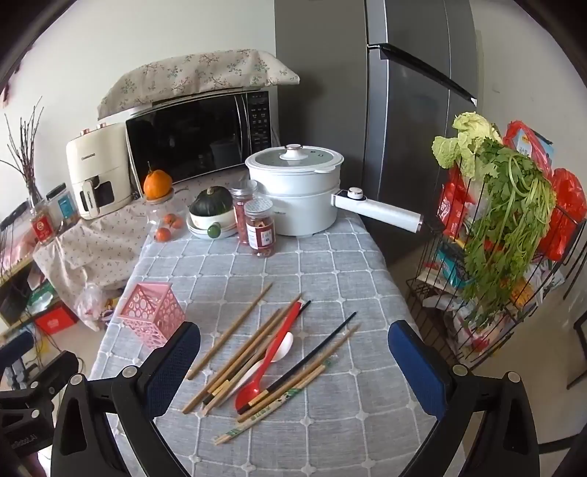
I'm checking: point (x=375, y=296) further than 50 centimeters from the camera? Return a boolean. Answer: False
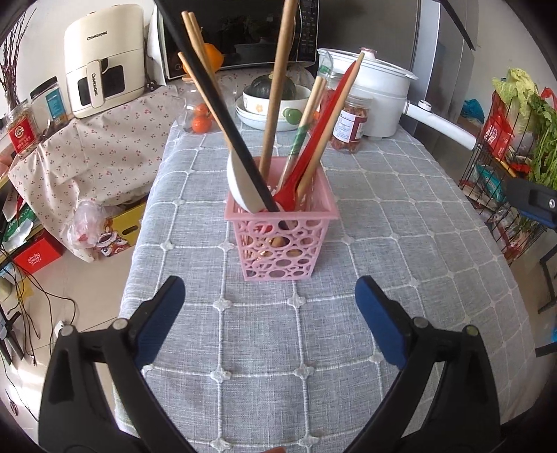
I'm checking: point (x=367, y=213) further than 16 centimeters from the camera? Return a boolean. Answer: True
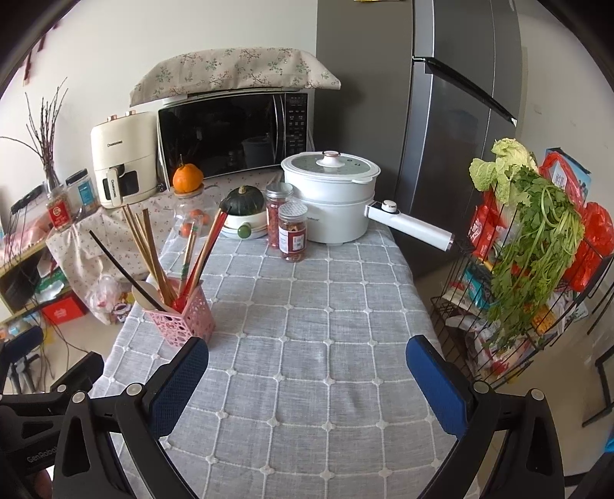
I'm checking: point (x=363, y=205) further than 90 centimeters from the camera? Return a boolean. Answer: False
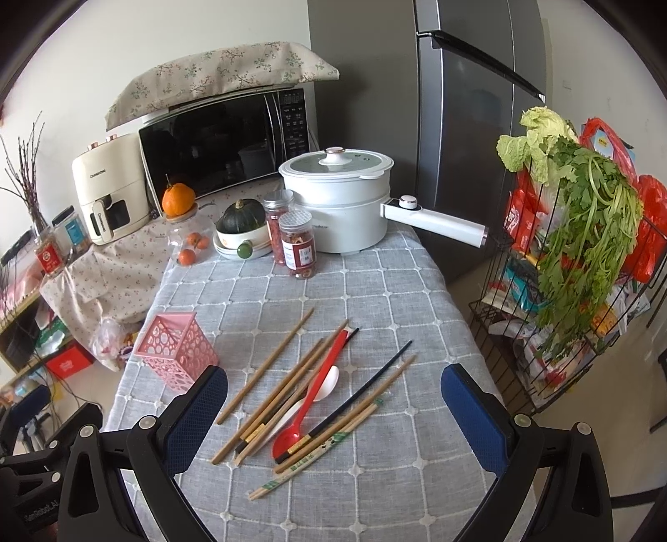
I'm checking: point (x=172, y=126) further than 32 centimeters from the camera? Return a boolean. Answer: True
